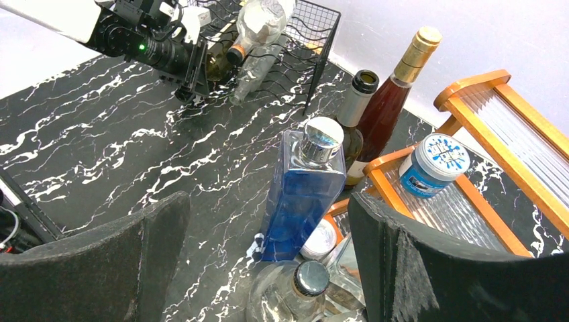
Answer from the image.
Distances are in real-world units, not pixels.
**Question:** How far do you reckon point <331, 128> is from point <272, 294>?
**Answer:** 211 mm

**Question:** How far do you reckon point <280, 303> is from point <345, 224>?
**Answer:** 256 mm

**Question:** How far do you reckon point <162, 22> is from point <331, 62>?
**Answer:** 472 mm

**Question:** Point <331, 128> — depth?
**Answer:** 243 mm

**Question:** Point <345, 224> — depth?
**Answer:** 539 mm

**Question:** Looking at this photo, what's the depth of point <331, 62>?
**Answer:** 794 mm

